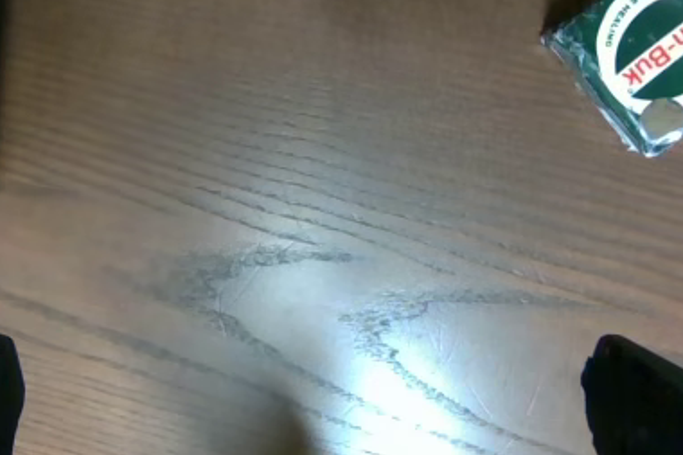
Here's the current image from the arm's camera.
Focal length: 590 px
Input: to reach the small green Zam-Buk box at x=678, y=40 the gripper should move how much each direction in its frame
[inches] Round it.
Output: right 6; up 1; forward 6
